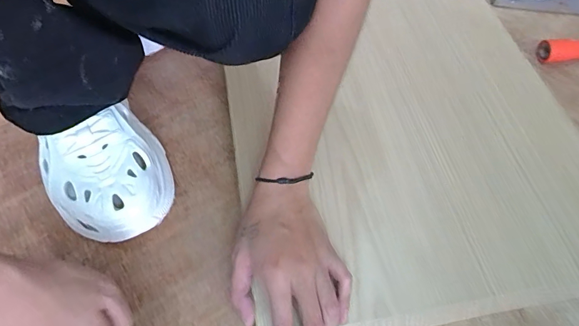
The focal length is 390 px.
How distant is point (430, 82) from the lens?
1.546 ft

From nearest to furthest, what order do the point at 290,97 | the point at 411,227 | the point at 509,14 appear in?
1. the point at 290,97
2. the point at 411,227
3. the point at 509,14

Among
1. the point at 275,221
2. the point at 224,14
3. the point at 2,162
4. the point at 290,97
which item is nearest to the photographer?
the point at 224,14

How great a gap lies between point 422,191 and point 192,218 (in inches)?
9.38

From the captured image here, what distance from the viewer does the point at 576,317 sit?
37.3 cm

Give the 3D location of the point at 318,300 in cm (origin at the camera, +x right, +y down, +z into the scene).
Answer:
(2.3, 11.0, 33.1)

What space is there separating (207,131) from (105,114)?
0.379 feet

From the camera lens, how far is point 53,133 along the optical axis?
38.2 cm

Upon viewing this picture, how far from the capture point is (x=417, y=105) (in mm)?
455

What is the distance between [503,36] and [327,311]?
43.4 cm

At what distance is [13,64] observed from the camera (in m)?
0.233

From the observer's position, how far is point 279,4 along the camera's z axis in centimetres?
22.6

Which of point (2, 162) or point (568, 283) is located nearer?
point (568, 283)

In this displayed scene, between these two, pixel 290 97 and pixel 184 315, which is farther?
pixel 184 315

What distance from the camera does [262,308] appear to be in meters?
0.351

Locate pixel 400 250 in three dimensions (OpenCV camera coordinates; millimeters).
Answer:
(104, 81, 381)

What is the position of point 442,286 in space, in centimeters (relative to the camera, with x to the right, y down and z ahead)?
(13.7, 10.9, 36.5)

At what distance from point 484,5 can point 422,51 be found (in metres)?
0.137

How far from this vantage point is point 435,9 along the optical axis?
1.789 ft

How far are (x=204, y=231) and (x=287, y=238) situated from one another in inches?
4.23

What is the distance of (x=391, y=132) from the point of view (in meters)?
0.437

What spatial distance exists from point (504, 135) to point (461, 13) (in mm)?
209
